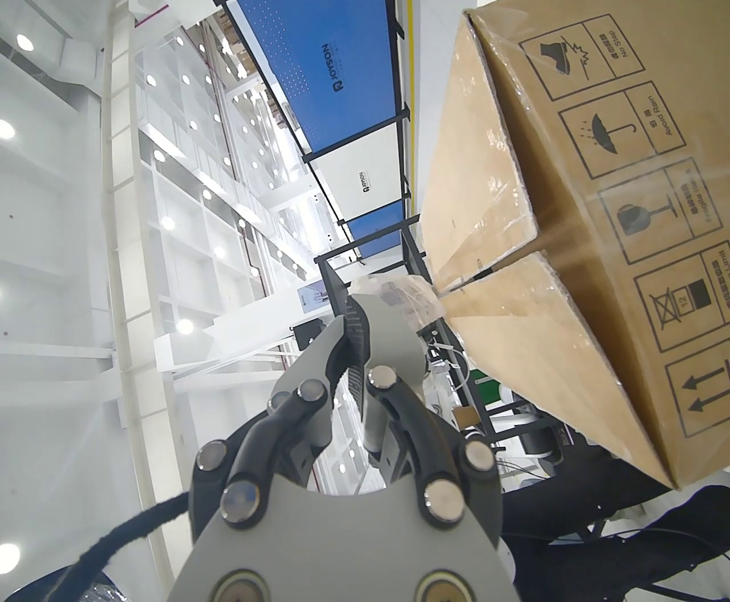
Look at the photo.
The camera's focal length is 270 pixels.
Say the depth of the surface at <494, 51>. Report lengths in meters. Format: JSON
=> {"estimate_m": 0.114}
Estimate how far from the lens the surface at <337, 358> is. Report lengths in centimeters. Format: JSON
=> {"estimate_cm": 10.6}
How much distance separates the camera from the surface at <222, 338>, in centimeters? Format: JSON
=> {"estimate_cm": 365.2}
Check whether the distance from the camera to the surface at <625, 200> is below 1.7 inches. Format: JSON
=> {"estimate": false}
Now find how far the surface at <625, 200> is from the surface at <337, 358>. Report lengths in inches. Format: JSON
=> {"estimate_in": 5.2}
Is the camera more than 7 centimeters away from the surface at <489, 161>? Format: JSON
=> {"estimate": true}
